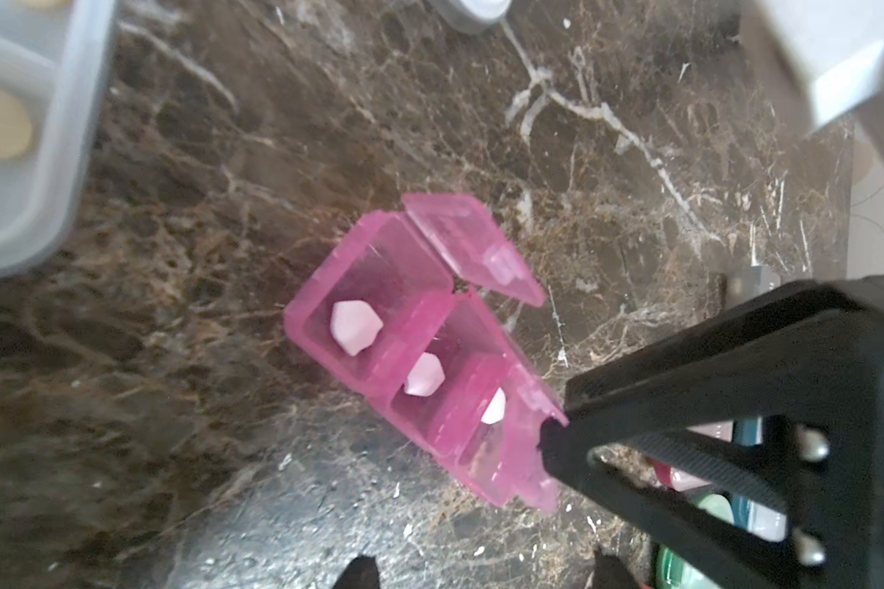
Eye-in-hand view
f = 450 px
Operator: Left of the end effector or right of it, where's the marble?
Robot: left
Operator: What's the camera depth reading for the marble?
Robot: 0.094 m
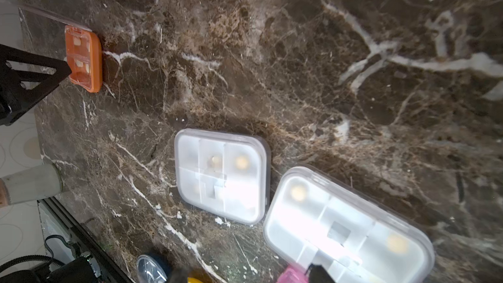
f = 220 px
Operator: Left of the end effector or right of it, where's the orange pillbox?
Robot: left
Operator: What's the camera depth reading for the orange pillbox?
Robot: 0.267 m
